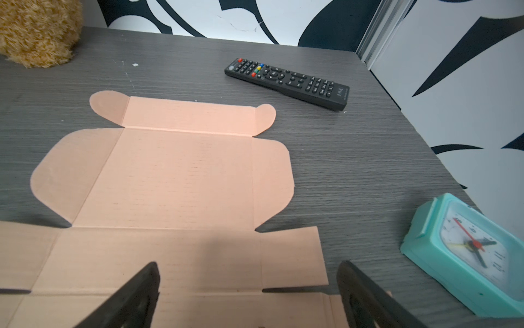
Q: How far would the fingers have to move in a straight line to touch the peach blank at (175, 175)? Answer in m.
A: Something like 0.109 metres.
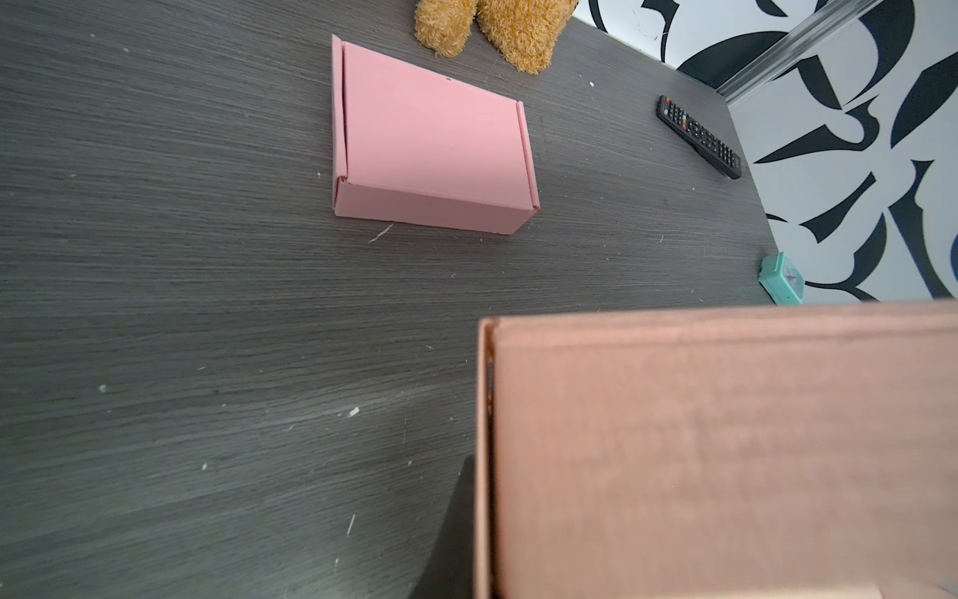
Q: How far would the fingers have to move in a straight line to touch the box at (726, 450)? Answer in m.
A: Something like 0.063 metres.
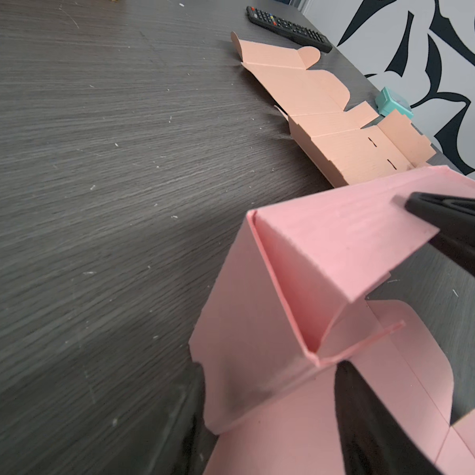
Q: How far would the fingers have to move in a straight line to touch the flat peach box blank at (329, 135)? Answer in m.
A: Something like 0.325 metres.
